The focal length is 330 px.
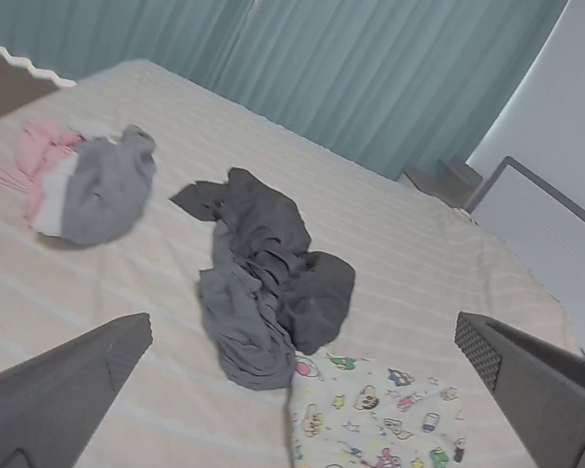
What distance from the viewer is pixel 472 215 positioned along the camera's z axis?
1.820 m

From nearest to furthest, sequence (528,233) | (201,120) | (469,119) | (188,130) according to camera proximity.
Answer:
(188,130) < (201,120) < (528,233) < (469,119)

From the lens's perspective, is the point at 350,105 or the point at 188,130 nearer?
the point at 188,130

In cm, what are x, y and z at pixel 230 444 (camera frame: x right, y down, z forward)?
(-7.5, 26.1, 37.7)

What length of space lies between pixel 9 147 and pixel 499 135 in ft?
7.559

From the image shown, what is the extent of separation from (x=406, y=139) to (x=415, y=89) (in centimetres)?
32.2

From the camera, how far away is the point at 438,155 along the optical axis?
198.1 centimetres

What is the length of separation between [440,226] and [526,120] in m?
0.970

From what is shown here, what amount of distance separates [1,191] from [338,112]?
1635 mm

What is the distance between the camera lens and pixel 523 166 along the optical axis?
1561 millimetres

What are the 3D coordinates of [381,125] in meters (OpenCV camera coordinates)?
(0.530, -0.625, 1.810)

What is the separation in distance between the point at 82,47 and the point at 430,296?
1.974 metres

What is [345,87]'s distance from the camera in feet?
5.419

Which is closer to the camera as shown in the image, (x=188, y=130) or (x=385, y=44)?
(x=188, y=130)

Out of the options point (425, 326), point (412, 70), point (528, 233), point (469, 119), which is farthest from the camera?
point (469, 119)

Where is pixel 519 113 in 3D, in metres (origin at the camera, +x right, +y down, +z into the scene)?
(1.415, -0.681, 1.650)

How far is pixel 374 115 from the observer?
176.8 cm

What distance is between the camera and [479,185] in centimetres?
183.3

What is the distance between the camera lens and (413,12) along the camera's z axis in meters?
1.406

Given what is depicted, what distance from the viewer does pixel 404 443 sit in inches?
17.80

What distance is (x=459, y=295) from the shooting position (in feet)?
3.227

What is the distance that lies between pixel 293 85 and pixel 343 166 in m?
0.568

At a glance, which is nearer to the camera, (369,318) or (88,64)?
(369,318)
